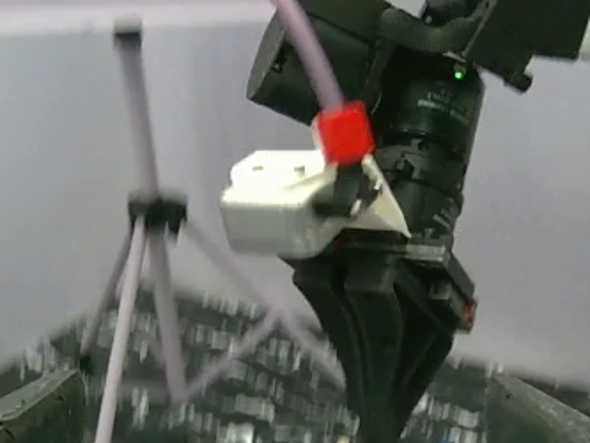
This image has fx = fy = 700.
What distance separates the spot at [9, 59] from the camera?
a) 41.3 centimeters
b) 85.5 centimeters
b
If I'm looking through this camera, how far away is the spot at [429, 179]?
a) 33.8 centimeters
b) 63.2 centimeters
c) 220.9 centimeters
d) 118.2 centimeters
a
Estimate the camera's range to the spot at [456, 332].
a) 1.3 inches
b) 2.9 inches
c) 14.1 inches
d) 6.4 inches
c
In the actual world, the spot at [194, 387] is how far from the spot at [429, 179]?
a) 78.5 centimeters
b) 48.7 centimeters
b
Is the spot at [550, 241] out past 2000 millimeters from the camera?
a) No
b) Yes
a
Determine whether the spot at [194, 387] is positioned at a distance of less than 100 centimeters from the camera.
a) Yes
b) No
a
